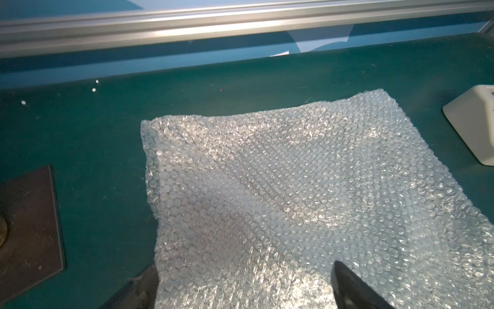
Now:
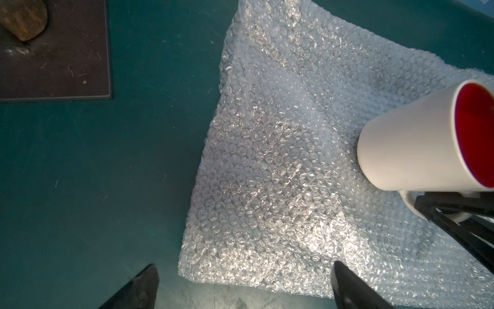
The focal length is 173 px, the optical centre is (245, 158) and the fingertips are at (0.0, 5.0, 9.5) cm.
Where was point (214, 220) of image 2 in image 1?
out of view
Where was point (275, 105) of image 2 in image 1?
[205, 205]
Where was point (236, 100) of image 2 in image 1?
[168, 221]
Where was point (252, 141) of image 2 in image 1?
[195, 246]
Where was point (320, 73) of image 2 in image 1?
[238, 157]
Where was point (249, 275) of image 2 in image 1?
out of view
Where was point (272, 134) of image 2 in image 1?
[210, 231]
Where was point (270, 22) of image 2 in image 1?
[180, 148]
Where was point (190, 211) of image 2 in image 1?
out of view
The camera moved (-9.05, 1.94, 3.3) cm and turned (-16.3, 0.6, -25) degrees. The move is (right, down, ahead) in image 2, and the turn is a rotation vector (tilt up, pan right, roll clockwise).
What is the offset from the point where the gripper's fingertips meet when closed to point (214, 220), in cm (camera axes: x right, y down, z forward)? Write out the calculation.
Same point in image 1: out of view, so can't triangulate
Estimated depth ≈ 15.3 cm
Right of the camera ≈ -2.7 cm
Down from the camera ≈ 5.2 cm
From the fingertips = (right, down, depth) - fingertips = (-2.7, 5.2, 15.3) - (0.0, 5.0, 9.5) = (-2.7, 0.2, 5.8) cm
Would the fingertips close on that exact spot? no
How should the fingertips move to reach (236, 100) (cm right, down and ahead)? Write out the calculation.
Same point in image 1: (168, 221)
Lens distortion: small
Without the rotation = (168, 221) rotated by (16.3, -0.6, 25) degrees = (160, 134)
Shift in x = 160 - 236 = -76 px
Pixels from centre = 160 - 245 = -85 px
Depth = (focal length × move right - pixels from centre × move ahead) / shift = (173 × (-9.05) - (-85) × 3.3) / (-76) = (-1565.65 - (-280.5)) / (-76) = -1285.15 / (-76) = 16.9 cm
Right of the camera ≈ -0.9 cm
Down from the camera ≈ -5.3 cm
From the fingertips = (right, down, depth) - fingertips = (-0.9, -5.3, 16.9) - (0.0, 5.0, 9.5) = (-0.9, -10.3, 7.4) cm
Would the fingertips close on that exact spot? no
